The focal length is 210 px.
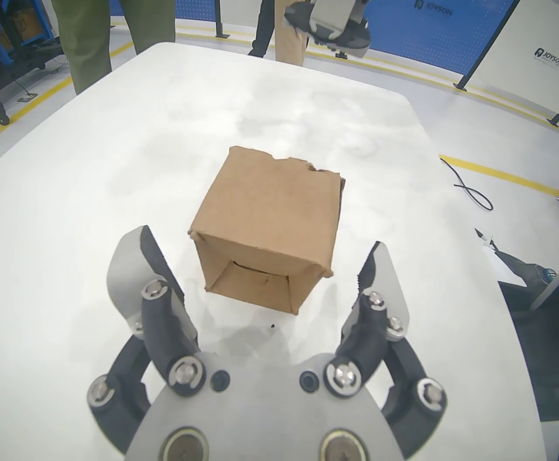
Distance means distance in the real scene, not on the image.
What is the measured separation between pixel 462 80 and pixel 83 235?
3.702 metres

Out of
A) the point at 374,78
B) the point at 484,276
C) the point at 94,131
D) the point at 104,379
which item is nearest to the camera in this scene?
the point at 104,379

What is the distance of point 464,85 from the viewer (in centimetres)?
227.3

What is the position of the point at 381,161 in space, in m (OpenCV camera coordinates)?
(0.171, -0.108, 0.307)

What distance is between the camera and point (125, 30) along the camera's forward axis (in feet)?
7.606

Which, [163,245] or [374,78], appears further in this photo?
[374,78]

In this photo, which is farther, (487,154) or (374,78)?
(374,78)

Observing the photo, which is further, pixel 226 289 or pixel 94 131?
pixel 94 131

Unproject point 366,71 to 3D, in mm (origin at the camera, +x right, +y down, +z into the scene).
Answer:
(1103, -1813, 2223)

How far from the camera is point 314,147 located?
0.985 ft

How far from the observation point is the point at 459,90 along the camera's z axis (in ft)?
7.488

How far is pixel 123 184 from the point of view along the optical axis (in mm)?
220

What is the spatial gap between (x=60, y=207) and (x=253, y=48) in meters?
2.311

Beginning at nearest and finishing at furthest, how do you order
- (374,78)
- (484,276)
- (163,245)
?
(163,245), (484,276), (374,78)

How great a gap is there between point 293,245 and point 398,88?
2.795 metres

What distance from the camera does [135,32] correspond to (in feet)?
2.251

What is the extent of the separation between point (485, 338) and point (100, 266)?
351 millimetres

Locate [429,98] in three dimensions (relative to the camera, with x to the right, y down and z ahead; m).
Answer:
(1.656, -1.381, 2.004)

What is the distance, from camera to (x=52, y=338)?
13.6 cm

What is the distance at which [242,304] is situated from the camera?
16.8 centimetres

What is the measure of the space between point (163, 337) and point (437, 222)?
31.2 cm

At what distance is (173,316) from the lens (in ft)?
0.241

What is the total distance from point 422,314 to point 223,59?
572 mm
